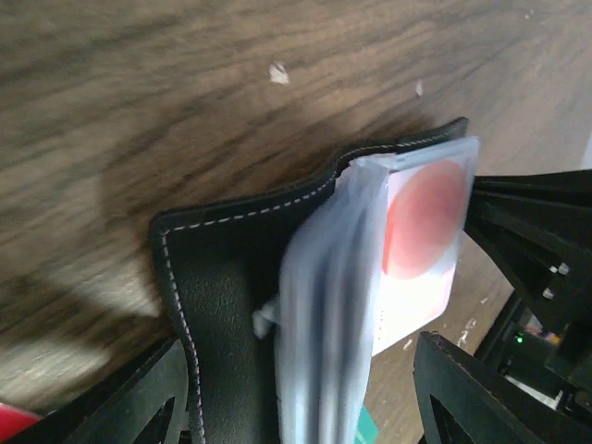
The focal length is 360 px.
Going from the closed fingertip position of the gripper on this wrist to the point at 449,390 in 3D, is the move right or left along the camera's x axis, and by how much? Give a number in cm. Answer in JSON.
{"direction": "right", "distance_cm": 3.1}

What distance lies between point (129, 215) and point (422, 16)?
0.408 ft

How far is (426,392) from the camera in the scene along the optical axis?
0.090 meters

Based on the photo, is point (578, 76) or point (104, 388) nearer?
point (104, 388)

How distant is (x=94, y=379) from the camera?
0.271ft

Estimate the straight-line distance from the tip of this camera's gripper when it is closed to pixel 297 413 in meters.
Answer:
0.024

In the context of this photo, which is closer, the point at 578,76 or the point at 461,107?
the point at 461,107

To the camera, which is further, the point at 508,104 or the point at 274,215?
the point at 508,104

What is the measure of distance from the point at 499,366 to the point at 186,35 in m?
0.493

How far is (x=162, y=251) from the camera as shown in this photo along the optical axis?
0.081m

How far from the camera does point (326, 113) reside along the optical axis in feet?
0.366

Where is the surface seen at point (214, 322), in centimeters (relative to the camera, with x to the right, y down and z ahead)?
(-2.2, 2.5, 9.3)

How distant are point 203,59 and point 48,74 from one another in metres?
0.030

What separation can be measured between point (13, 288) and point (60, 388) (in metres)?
0.026

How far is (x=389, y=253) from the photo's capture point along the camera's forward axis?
0.437 ft

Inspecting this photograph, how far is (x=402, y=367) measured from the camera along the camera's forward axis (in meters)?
0.230

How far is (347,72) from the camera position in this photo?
11.3 cm

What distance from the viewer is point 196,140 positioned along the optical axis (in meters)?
0.084

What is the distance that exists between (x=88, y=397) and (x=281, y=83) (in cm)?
8.2

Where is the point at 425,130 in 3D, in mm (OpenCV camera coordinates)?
(50, -38, 145)

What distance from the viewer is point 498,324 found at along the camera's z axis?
1.380 ft

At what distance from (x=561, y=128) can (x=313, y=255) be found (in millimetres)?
385

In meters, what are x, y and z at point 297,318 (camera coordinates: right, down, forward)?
(-0.001, 0.025, 0.096)

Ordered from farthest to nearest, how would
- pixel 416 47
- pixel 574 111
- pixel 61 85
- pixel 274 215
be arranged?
pixel 574 111
pixel 416 47
pixel 274 215
pixel 61 85

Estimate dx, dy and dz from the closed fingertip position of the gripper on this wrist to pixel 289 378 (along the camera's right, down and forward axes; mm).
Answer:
(-3, 10, 9)

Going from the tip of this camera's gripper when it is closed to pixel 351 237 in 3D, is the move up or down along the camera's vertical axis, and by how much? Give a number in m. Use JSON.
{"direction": "up", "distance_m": 0.031}

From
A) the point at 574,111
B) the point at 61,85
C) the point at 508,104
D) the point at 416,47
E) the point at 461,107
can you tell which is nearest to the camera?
the point at 61,85
